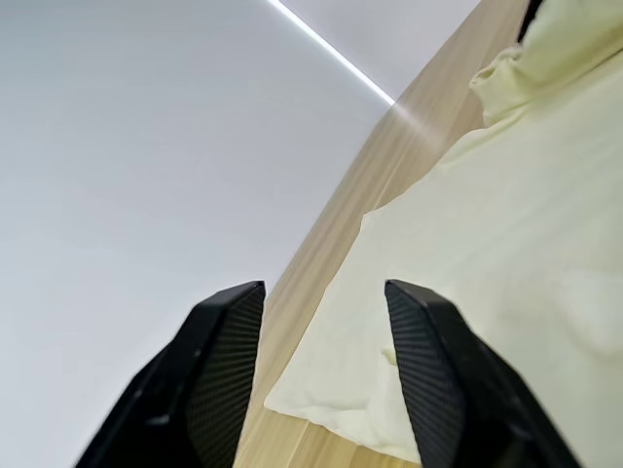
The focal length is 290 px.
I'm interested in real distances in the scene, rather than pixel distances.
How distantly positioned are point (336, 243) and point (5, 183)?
59.7cm

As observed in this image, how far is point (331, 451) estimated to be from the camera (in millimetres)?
224

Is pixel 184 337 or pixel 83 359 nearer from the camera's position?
pixel 184 337

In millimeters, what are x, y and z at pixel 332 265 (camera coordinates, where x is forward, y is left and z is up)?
(478, -28, -22)

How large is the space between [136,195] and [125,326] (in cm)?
25.8

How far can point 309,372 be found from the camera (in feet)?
1.057

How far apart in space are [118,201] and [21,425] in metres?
0.412

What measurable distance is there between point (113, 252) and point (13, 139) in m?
0.269

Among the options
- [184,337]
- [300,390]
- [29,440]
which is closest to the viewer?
[184,337]

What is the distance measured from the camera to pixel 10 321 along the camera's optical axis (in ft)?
1.596

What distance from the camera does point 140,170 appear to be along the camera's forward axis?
61.3 centimetres

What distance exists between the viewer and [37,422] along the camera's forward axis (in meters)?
0.477

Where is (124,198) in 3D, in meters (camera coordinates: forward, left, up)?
(0.590, 0.381, 0.107)

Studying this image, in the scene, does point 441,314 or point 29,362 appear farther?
point 29,362

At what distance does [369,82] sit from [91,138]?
769 mm

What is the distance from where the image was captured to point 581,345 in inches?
5.05

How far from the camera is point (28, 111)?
552 millimetres

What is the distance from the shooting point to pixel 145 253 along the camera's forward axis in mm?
589

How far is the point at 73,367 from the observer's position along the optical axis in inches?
20.05

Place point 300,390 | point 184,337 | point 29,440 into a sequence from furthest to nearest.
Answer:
point 29,440, point 300,390, point 184,337

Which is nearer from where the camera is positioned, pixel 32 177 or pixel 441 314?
pixel 441 314

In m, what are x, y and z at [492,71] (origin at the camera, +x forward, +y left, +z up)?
(0.266, -0.160, 0.163)

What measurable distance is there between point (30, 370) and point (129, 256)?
237 millimetres
